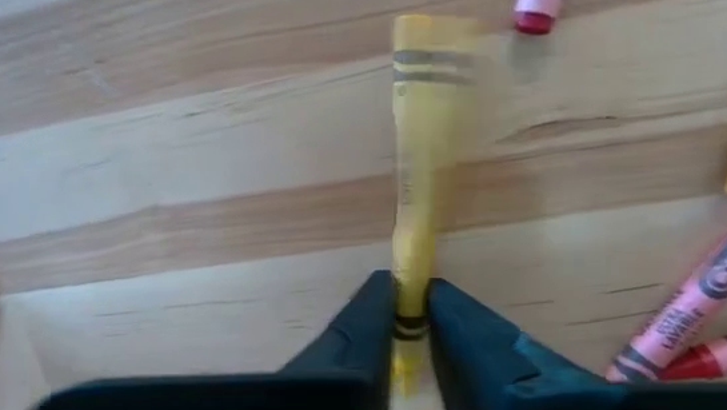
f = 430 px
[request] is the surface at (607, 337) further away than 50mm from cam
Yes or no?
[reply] yes
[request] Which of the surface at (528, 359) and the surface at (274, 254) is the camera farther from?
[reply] the surface at (274, 254)
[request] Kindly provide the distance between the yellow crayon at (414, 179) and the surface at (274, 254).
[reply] 40mm
